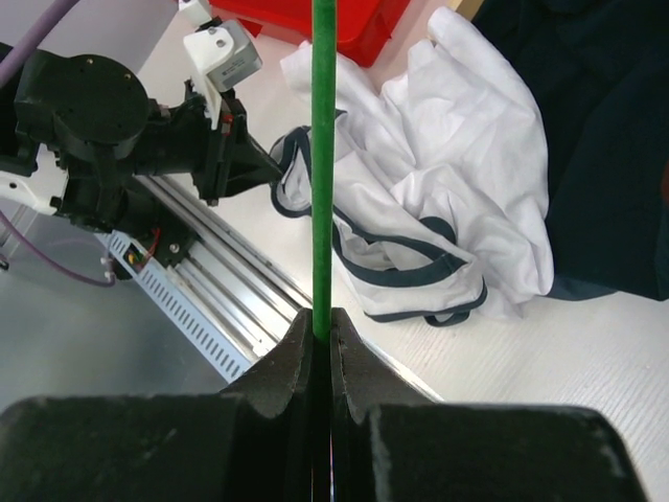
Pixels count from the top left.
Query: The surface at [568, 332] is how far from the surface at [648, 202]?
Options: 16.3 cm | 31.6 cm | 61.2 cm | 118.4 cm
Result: 16.3 cm
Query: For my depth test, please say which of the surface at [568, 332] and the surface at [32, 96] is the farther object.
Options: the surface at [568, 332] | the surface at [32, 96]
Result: the surface at [568, 332]
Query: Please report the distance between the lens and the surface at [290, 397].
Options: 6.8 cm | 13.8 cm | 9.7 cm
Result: 6.8 cm
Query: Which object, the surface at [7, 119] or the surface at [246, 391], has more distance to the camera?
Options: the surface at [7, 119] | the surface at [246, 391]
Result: the surface at [7, 119]
